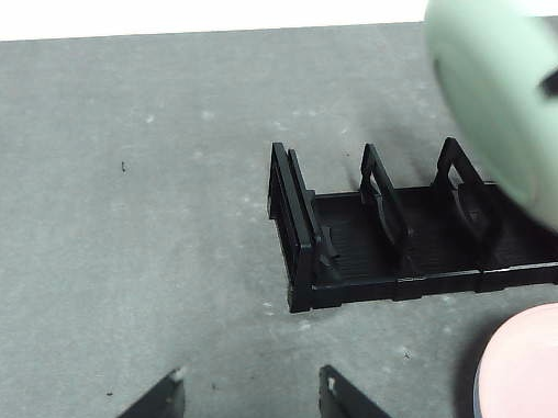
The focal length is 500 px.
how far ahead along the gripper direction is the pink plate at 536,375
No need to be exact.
Roughly 20 centimeters.
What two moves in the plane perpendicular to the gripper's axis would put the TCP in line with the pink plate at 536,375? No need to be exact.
You'd move 20 centimeters to the right and 13 centimeters down.
